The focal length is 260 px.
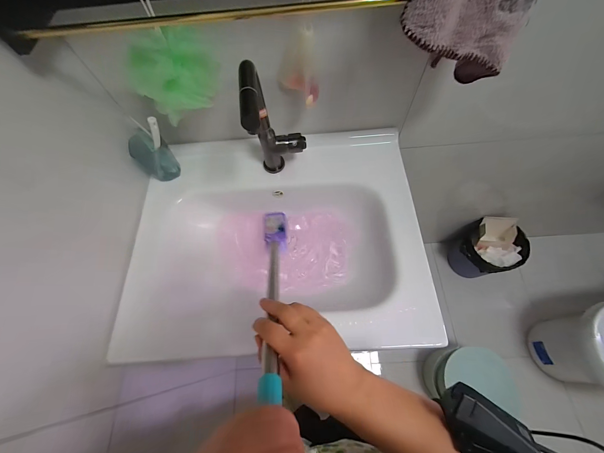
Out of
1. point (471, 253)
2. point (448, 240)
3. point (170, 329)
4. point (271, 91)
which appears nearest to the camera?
point (170, 329)

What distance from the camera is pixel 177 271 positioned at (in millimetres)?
567

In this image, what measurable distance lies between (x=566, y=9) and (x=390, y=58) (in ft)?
3.888

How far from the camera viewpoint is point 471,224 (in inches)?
50.08

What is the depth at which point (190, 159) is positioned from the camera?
0.619 metres

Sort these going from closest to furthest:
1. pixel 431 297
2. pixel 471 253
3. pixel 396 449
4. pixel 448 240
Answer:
pixel 396 449
pixel 431 297
pixel 471 253
pixel 448 240

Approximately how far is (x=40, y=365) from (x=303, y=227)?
0.516 meters

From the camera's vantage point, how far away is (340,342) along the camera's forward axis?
289 mm

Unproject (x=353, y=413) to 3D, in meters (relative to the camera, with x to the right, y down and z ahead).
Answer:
(0.050, 0.180, 0.248)

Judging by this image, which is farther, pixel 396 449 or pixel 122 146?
pixel 122 146

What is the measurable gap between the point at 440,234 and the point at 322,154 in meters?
1.036

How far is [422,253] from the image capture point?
1.664 feet

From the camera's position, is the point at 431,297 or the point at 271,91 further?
the point at 271,91

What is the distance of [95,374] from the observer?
412 mm

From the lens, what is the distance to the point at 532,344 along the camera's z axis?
1.234 m

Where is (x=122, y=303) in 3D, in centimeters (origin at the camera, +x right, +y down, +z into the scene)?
(-34.8, 14.9, 50.2)

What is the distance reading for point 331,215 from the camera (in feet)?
2.139

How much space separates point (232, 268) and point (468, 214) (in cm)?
118.3

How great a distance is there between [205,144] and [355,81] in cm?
39.3

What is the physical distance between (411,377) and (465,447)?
3.703 ft

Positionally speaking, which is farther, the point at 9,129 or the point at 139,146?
the point at 139,146

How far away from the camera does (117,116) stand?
48.2 cm

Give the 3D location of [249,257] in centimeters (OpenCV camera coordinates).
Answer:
(-13.3, 7.9, 65.3)
